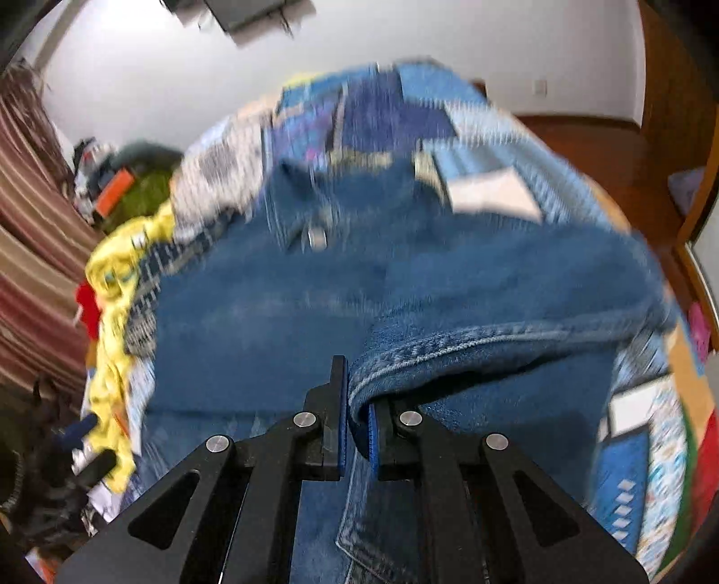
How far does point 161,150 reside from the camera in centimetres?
118.9

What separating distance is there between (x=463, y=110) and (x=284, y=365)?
0.553 meters

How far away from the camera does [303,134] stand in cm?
45.2

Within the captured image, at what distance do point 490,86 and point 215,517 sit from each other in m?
1.672

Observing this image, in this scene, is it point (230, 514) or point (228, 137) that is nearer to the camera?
point (230, 514)

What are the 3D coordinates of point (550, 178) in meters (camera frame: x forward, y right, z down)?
(0.230, 0.224, -0.134)

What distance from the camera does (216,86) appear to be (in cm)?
101.9

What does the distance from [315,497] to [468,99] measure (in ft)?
2.271

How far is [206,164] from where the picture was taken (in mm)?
532

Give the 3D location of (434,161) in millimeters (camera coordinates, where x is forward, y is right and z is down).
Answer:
(345, 118, -191)

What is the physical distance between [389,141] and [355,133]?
61 millimetres

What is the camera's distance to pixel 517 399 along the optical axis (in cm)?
10.3

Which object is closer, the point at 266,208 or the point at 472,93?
the point at 266,208

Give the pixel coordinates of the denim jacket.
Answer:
(472, 342)

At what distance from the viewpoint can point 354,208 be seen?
241mm

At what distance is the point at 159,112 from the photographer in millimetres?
1067

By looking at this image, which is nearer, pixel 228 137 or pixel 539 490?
pixel 539 490

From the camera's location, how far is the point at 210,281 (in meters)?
0.253
